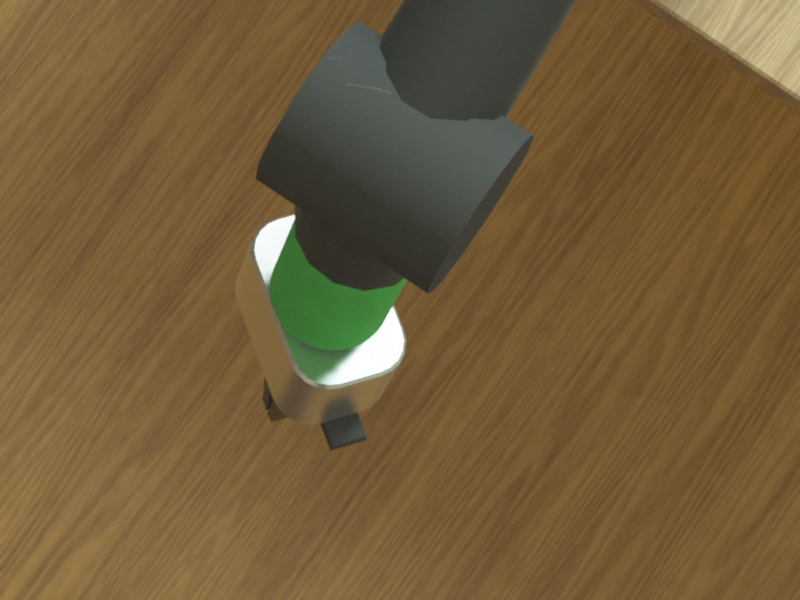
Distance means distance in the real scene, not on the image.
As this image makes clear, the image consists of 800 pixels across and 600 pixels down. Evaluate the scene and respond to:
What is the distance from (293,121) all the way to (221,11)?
140.9 centimetres

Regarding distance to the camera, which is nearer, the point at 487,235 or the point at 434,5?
the point at 434,5

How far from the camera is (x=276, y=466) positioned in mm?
2449

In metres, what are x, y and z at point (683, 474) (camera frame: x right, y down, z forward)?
(0.240, 0.147, 2.449)

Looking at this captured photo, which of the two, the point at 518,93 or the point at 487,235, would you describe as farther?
the point at 487,235

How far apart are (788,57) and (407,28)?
0.662 meters

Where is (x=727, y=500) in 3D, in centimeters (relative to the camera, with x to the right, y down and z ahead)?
(27.6, 16.9, 244.5)

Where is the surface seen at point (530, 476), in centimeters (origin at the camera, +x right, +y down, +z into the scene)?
(11.0, 14.9, 244.8)

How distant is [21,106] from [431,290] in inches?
55.04

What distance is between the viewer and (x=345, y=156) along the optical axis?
111.5 centimetres

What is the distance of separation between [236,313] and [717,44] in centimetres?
81.4

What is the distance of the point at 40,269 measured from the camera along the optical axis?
247.4 centimetres

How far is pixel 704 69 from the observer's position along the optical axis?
8.211ft

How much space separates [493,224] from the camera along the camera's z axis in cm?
248.1

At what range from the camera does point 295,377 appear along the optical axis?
1.274 m

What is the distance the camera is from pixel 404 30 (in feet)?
3.684

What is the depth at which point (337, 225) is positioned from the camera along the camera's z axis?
44.79 inches

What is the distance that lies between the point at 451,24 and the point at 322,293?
0.520 ft

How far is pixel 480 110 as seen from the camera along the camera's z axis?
44.19 inches

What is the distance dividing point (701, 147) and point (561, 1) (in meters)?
1.388

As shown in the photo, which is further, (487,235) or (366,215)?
(487,235)
